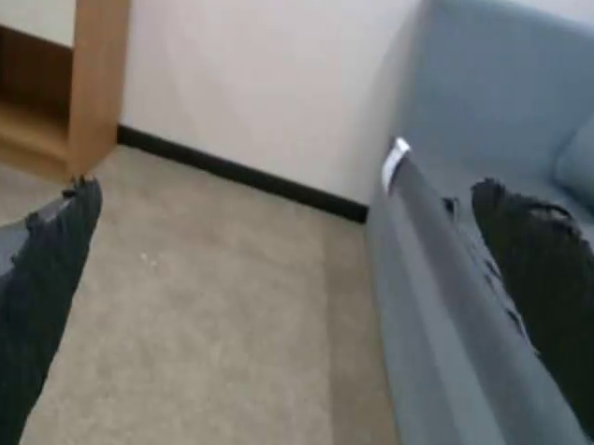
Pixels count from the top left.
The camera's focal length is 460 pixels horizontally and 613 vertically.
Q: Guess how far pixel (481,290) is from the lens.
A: About 61.8 cm from the camera.
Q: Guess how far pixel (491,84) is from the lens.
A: About 119.5 cm from the camera.
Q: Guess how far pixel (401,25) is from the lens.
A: About 131.3 cm from the camera.
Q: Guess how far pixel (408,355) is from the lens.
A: About 81.4 cm from the camera.
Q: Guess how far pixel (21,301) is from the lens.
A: About 7.8 cm from the camera.
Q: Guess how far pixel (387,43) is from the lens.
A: About 132.8 cm from the camera.
